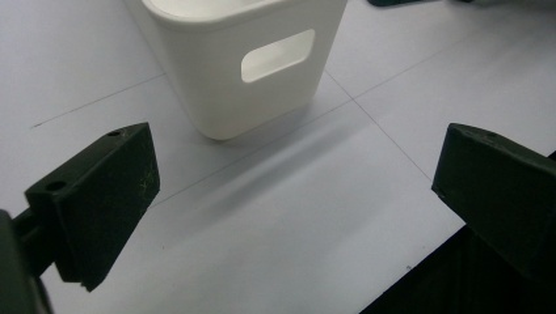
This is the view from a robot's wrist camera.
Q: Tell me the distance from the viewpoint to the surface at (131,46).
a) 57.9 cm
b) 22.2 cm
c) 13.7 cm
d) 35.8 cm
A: b
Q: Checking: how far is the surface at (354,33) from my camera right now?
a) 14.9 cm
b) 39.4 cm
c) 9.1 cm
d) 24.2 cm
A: d
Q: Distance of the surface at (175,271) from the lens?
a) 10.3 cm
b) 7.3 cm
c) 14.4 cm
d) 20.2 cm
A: c
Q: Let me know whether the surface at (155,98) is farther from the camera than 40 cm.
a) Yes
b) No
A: b
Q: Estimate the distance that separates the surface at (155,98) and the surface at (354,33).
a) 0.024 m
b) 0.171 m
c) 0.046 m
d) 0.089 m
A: b
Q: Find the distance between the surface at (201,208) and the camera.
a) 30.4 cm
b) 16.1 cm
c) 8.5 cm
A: b
